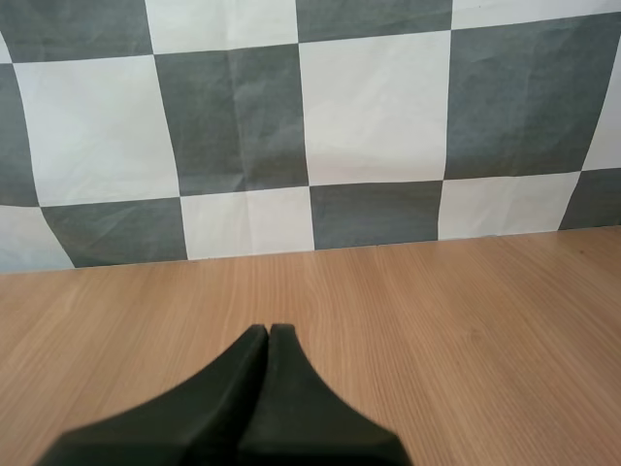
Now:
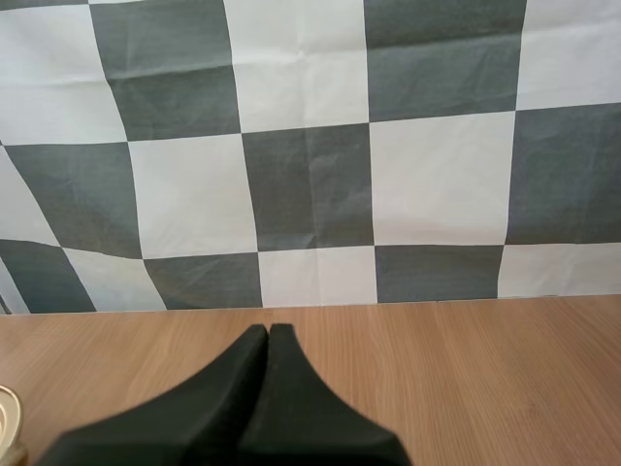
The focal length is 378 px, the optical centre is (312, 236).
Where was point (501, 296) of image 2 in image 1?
[441, 238]
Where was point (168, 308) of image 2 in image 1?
[76, 265]
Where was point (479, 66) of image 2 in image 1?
out of view
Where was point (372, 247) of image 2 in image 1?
[306, 187]
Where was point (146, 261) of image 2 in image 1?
[44, 209]
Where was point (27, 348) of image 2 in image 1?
out of view
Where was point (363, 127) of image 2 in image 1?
[292, 49]
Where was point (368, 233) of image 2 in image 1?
[302, 172]
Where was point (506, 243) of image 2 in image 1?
[445, 177]
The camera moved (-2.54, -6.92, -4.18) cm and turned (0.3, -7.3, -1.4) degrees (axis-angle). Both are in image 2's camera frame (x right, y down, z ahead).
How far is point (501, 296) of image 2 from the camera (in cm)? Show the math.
Same point in image 1: (441, 238)
Lens distortion: small
With the camera's turn undone = (441, 238) rotated by (-0.3, 7.3, 1.4) degrees = (497, 244)
Disparity in y = 244 - 296 = -52 px
Pixels from centre = 244 - 236 = 8 px
Depth = (focal length · move down - pixels from centre · move ahead) / disparity = (378 · (-6.92) - 8 · (-4.18)) / (-52) = (-2615.76 - (-33.44)) / (-52) = -2582.32 / (-52) = 49.7 cm
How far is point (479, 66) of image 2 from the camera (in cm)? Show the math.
Same point in image 1: out of view, so can't triangulate
Depth ≈ 39.5 cm
